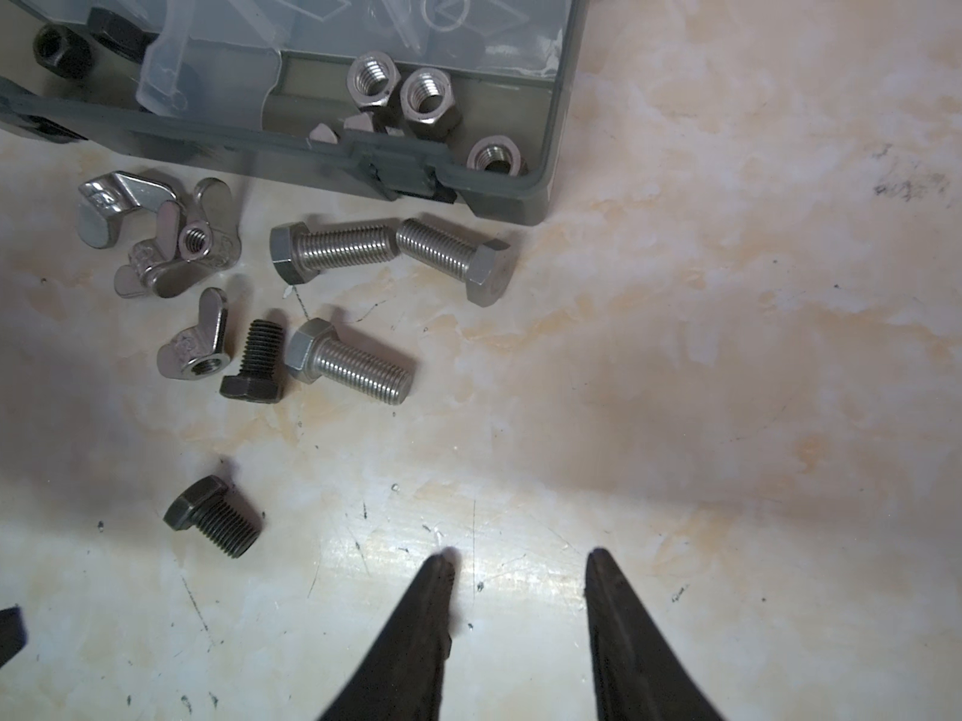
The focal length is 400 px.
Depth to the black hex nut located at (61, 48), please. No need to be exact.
22 centimetres
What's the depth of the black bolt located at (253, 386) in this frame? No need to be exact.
18 centimetres
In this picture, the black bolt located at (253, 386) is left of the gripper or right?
left
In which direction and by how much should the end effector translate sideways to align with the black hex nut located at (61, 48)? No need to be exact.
25 centimetres to the left
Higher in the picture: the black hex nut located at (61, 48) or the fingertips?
the black hex nut located at (61, 48)
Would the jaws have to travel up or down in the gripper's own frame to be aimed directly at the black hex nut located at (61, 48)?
up
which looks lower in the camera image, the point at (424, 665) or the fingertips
the point at (424, 665)
